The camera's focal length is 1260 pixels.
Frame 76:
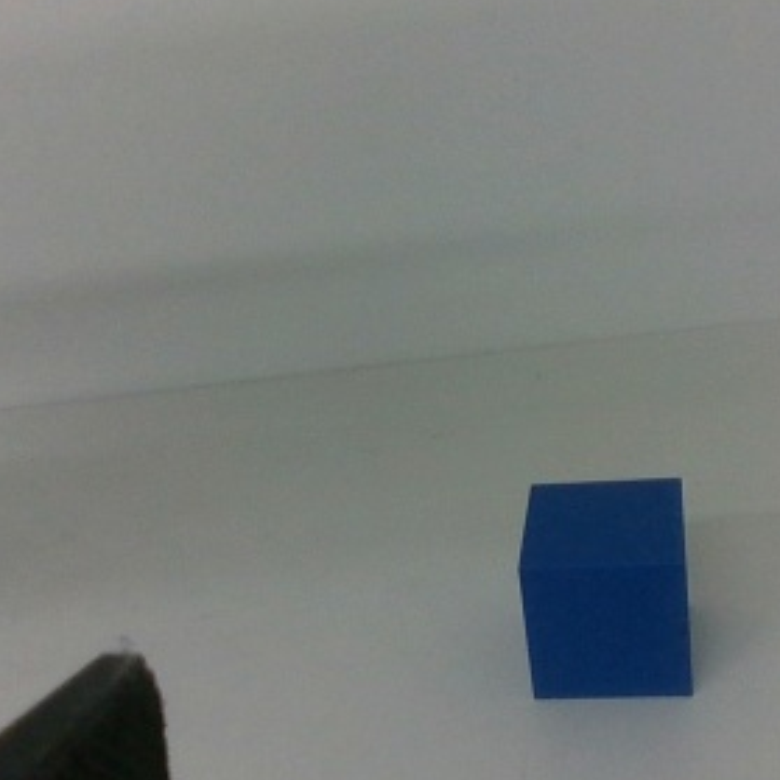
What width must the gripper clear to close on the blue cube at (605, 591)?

approximately 4.9 centimetres

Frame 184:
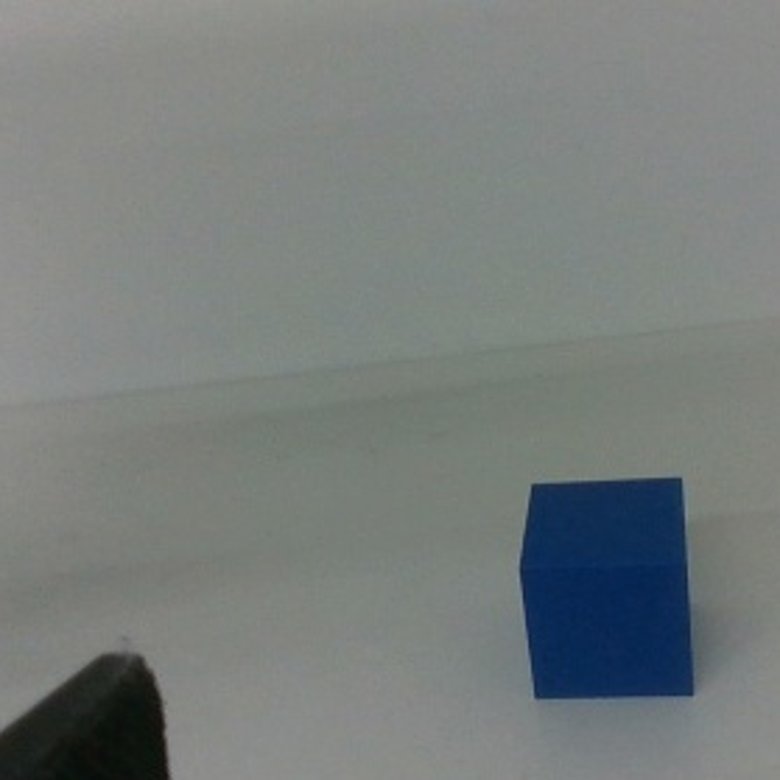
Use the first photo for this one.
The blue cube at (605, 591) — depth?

approximately 37.0 centimetres

